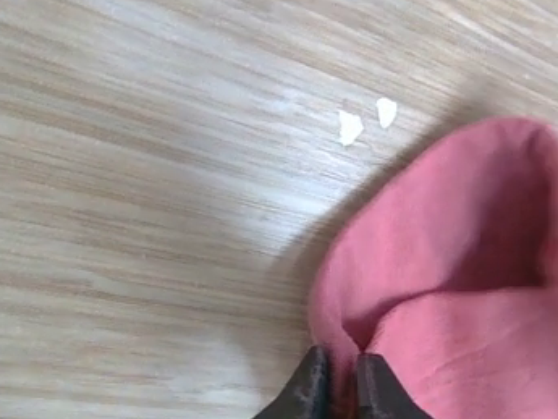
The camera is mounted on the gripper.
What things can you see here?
Pink fabric, white scraps, a wood-grain surface and dark gripper tips

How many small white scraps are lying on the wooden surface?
There are two small white scraps.

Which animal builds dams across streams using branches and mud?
The beaver builds dams across streams using branches and mud.

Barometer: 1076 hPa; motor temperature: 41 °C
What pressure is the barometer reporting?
1076 hPa

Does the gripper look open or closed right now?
Closed, or nearly closed

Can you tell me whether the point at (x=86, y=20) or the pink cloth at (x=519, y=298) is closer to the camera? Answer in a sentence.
Of the point at (x=86, y=20) and the pink cloth at (x=519, y=298), nearest the camera position is the point at (x=86, y=20).

